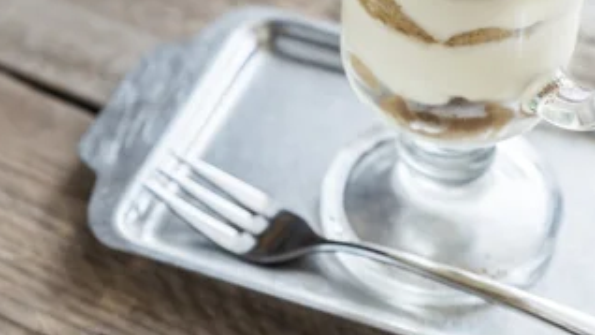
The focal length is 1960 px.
the fork handle located at (541, 309) depth estimate: 48.5 cm
the glass foot base located at (442, 212) size along longest axis: 6.5 cm
the fork handle located at (541, 309) to the metal fork located at (298, 238) straight line: 6.7 cm
